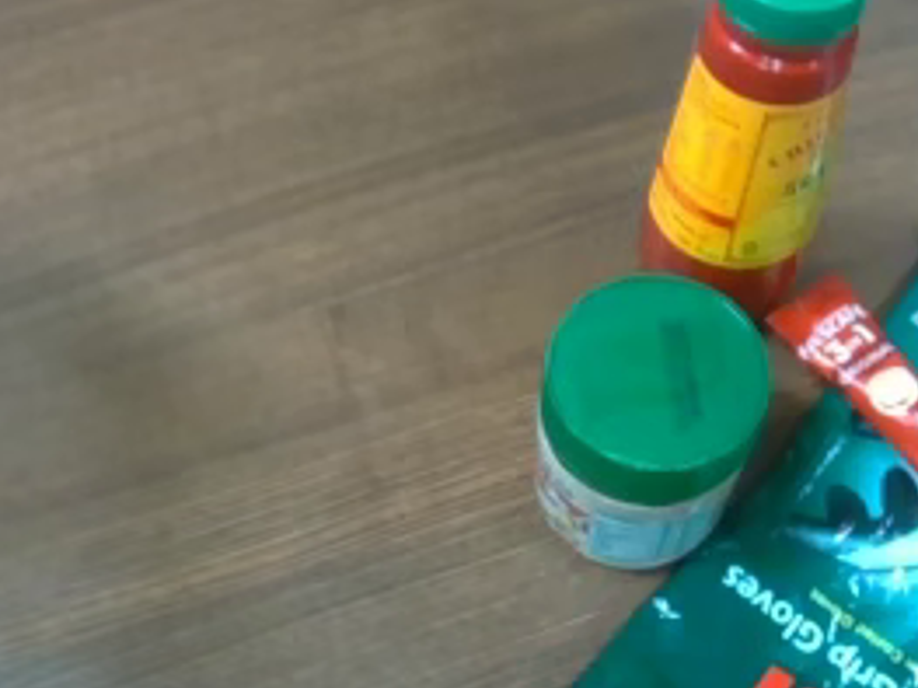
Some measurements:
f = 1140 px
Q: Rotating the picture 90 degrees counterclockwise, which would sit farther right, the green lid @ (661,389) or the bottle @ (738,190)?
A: The green lid.
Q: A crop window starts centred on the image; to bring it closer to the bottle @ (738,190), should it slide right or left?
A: Right.
